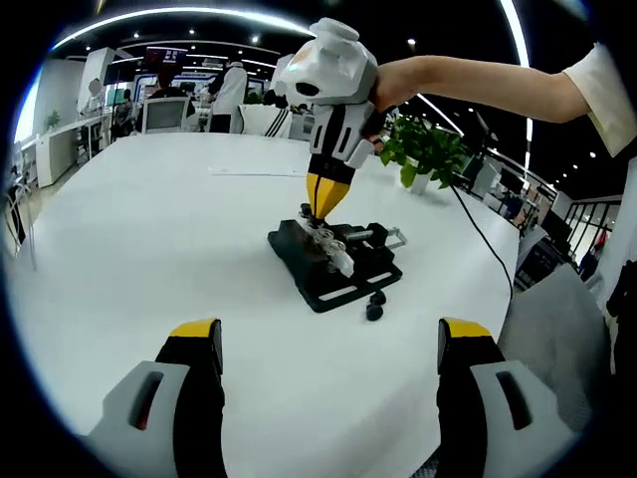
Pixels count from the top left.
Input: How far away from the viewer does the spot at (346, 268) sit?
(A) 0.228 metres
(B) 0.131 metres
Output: A
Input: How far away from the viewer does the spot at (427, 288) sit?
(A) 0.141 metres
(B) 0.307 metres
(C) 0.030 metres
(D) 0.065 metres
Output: B
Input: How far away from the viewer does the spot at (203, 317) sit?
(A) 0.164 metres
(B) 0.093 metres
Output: A
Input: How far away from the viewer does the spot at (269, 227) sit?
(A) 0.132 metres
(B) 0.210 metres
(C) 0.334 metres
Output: C
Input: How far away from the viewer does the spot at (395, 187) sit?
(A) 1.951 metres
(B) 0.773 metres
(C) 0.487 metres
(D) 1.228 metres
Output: B
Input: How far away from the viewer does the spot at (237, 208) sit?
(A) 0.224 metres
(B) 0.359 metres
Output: B
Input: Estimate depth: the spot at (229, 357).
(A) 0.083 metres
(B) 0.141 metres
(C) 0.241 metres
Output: B
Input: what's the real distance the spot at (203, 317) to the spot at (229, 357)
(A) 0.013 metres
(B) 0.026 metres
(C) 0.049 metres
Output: C
